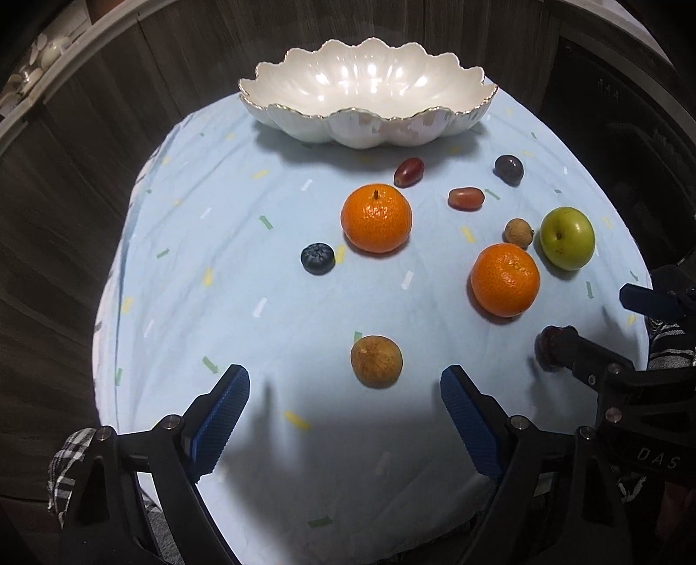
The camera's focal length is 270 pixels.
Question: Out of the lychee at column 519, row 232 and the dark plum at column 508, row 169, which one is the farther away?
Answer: dark plum

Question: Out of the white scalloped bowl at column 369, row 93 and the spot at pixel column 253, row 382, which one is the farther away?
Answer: white scalloped bowl at column 369, row 93

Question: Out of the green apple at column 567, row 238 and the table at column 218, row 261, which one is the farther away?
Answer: table

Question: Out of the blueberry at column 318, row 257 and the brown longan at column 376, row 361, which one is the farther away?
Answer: blueberry

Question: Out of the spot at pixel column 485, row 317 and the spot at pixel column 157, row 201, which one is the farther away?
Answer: spot at pixel column 157, row 201

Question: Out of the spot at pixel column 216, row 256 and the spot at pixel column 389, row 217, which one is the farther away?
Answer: spot at pixel column 216, row 256

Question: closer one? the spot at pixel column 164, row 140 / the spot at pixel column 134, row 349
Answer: spot at pixel column 134, row 349

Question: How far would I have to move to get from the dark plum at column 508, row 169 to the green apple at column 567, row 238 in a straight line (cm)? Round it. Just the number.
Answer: 9

